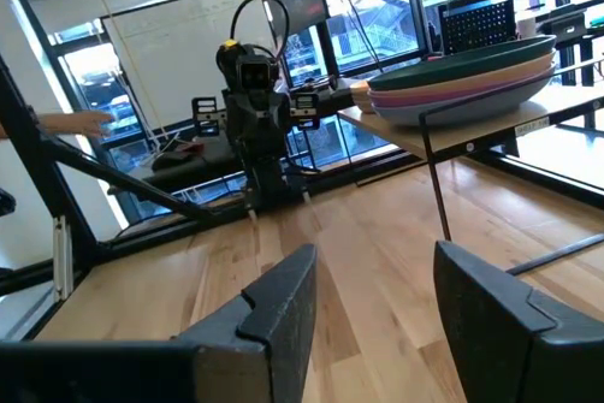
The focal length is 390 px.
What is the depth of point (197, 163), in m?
0.988
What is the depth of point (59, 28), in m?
2.210
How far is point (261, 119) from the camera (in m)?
0.556
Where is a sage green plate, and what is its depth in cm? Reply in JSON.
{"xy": [485, 59], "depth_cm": 33.0}
